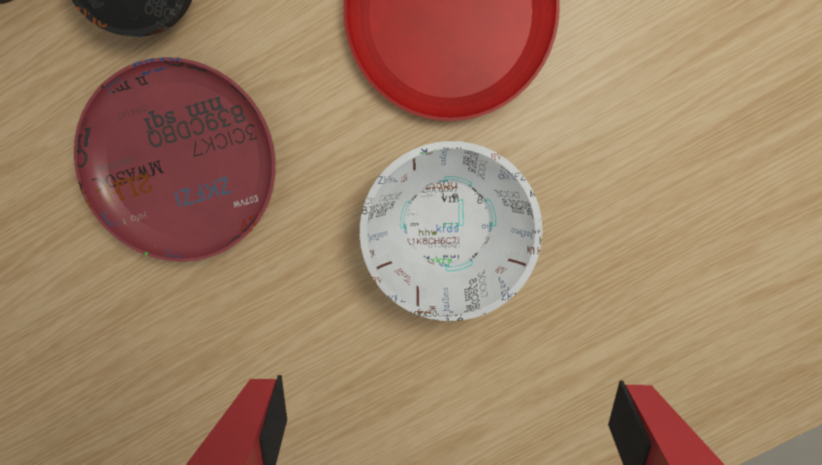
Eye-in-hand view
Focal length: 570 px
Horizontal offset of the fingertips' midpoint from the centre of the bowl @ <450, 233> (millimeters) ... 13
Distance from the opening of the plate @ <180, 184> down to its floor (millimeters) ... 15
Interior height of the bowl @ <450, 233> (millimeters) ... 46
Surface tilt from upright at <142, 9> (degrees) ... 90
